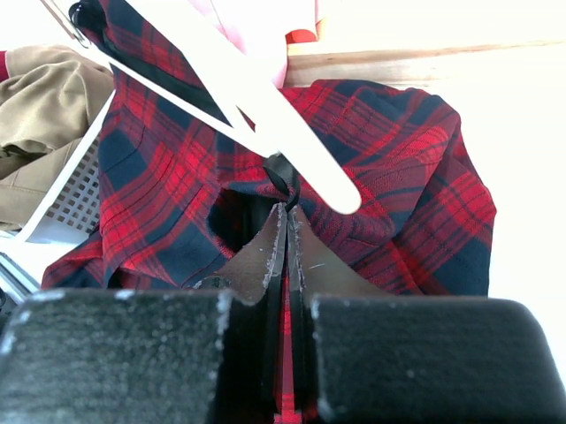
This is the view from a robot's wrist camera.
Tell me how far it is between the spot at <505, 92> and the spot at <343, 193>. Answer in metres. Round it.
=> 0.29
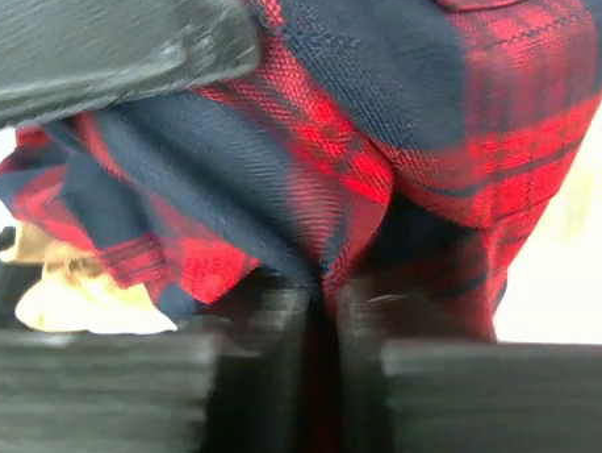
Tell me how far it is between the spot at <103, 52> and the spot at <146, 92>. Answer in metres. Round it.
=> 0.01
